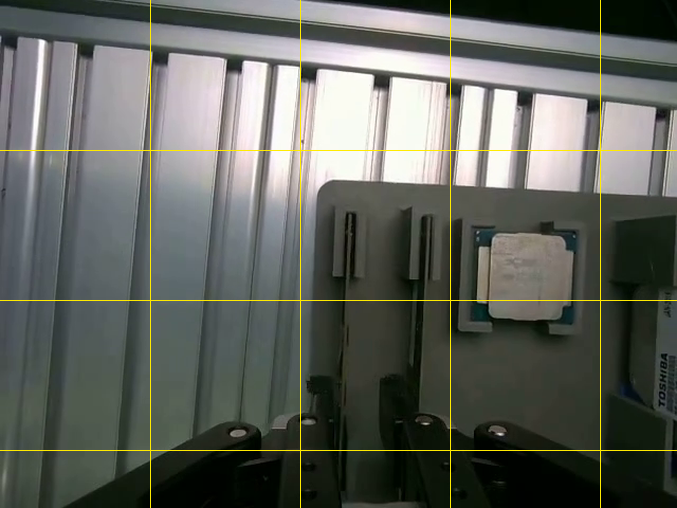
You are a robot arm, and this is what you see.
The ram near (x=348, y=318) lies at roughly 21.8 cm from the camera.
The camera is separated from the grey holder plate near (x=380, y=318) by 21.8 cm.
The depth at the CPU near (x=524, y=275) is 20.6 cm.
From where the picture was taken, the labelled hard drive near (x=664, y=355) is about 19.4 cm away.
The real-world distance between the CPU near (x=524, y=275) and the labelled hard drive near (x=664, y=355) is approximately 7.3 cm.
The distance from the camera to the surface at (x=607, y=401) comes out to 22.2 cm.
